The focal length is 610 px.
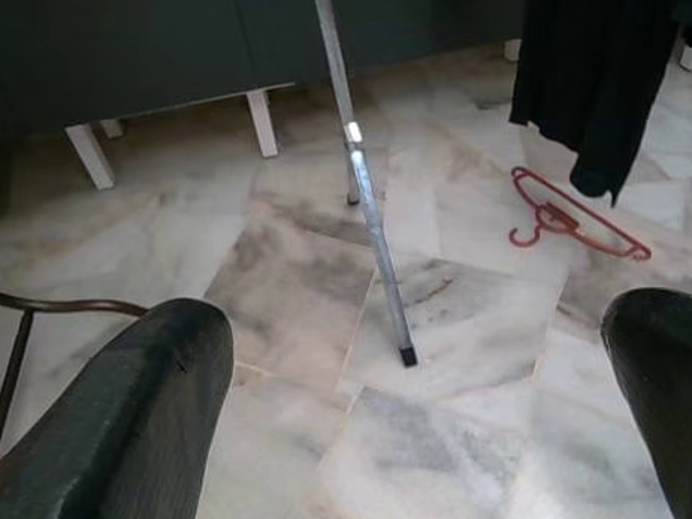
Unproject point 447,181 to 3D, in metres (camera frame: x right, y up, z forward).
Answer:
(0.219, 0.165, 1.295)

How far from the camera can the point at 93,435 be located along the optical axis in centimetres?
6.2

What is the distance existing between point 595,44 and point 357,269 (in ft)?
1.779

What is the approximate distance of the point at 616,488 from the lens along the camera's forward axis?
2.534 ft

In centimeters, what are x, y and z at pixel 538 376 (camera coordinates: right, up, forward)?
(29.9, -18.0, 91.3)

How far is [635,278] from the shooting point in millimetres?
1030

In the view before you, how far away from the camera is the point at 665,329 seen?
3.25 inches

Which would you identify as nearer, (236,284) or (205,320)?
(205,320)

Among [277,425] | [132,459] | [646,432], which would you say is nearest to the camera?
[132,459]

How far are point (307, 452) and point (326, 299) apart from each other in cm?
29.8

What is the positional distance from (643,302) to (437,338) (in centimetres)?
91.0

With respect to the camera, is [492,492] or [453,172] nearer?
[492,492]

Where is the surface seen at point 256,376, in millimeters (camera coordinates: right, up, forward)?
(-143, -188, 982)

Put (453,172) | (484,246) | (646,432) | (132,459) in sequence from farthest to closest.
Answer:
(453,172) → (484,246) → (646,432) → (132,459)

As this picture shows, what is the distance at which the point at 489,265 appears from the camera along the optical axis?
109.8 cm

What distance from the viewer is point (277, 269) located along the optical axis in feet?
3.797

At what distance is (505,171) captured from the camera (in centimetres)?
129.8

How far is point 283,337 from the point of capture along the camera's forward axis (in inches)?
40.67

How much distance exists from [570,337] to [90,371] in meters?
0.973

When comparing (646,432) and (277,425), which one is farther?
(277,425)

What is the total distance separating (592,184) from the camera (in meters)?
0.983

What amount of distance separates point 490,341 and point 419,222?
0.329 m

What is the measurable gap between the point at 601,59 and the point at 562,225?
0.345 meters
